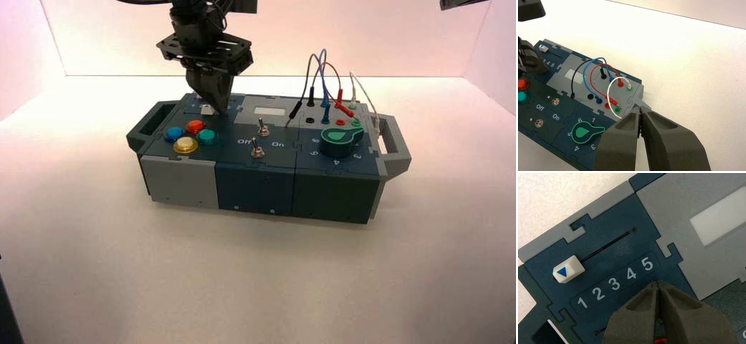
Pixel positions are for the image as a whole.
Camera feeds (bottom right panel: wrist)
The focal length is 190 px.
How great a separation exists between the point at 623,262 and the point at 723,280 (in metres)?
0.082

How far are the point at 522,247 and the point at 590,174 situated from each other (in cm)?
11.7

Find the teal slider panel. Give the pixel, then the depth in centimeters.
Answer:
(619, 252), 14.3 centimeters

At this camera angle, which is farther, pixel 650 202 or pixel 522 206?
pixel 522 206

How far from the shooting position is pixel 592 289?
0.149 meters

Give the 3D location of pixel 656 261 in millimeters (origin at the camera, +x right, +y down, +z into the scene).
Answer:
(19, 2, 144)

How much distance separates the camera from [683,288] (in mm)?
148

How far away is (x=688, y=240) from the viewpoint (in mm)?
141

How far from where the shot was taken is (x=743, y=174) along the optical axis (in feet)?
0.431

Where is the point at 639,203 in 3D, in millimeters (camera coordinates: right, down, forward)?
(6, -40, 136)

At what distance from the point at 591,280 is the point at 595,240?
3.1cm

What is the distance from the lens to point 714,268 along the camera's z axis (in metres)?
0.145

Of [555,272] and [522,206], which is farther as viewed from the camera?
[522,206]

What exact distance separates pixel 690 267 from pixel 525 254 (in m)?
0.125

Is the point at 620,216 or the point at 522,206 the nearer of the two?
the point at 620,216

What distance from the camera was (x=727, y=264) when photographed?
0.474 ft

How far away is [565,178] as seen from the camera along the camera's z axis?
0.710 ft

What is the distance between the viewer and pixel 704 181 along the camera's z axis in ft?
0.436
